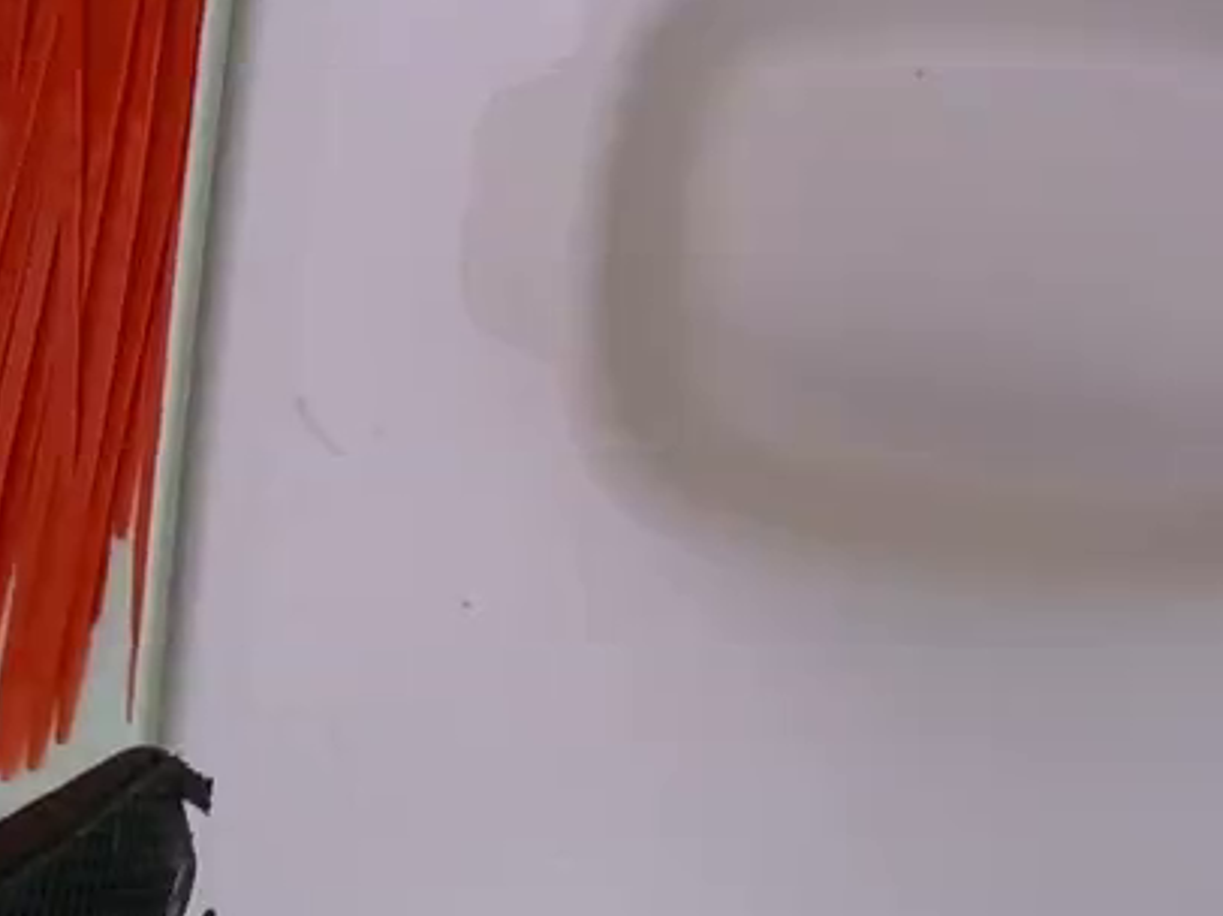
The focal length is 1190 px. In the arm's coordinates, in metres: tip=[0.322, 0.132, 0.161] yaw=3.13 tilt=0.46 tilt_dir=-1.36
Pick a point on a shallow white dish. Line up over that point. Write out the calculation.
Shallow white dish: at (1031, 239)
Spot straight below the gripper: (849, 513)
Gap right in the image ≈ 0.044 m
Gap up in the image ≈ 0.066 m
Image right, in the arm's axes = (cos(yaw), sin(yaw)) = (cos(3.13), sin(3.13)) = (-1.000, 0.012)
Image up, in the arm's axes = (-sin(yaw), cos(yaw)) = (-0.012, -1.000)
Move = gap right × image right + gap up × image up = 0.044 × (-1.000, 0.012) + 0.066 × (-0.012, -1.000) = (-0.045, -0.065) m
New position = tip + move = (0.322, 0.132) + (-0.045, -0.065) = (0.277, 0.067) m
Length of the move = √((-0.045)² + (-0.065)²) = 0.079 m
Lined up before the move (within 0.02 m)? 0.079 ≥ 0.02, so no
